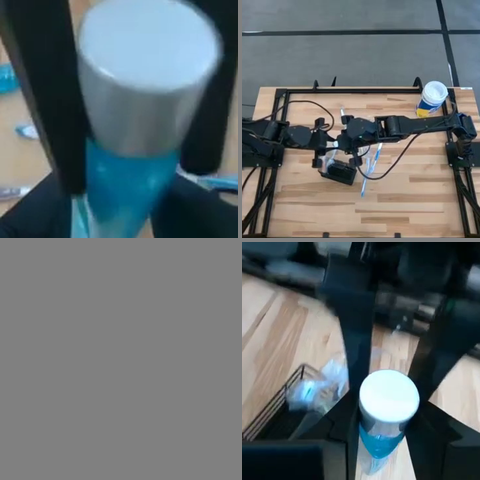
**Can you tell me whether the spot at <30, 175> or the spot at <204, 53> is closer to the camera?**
the spot at <204, 53>

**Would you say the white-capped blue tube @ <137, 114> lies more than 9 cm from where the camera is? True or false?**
false

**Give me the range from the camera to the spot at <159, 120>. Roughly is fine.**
7 cm

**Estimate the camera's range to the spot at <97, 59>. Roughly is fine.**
6 cm

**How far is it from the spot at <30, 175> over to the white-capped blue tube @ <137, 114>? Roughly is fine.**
34 cm

